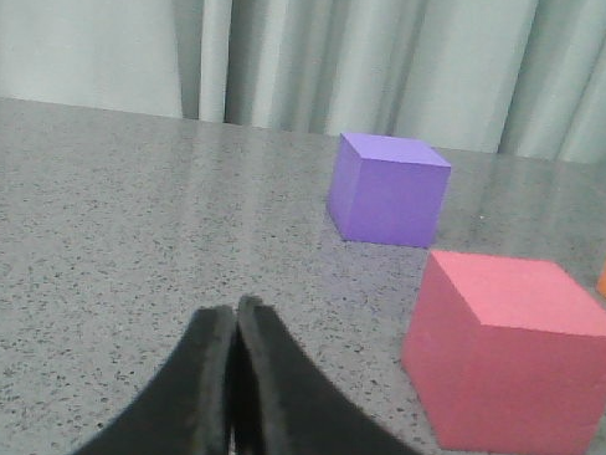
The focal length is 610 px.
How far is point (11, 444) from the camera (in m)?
0.219
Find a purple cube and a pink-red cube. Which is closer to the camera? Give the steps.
Purple cube: pixel (390, 179), depth ≈ 39.9 cm
Pink-red cube: pixel (514, 357), depth ≈ 22.8 cm
Comparison: 22.8 < 39.9
Closer to the camera: pink-red cube
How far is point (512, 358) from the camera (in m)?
0.228
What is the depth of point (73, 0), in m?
0.607
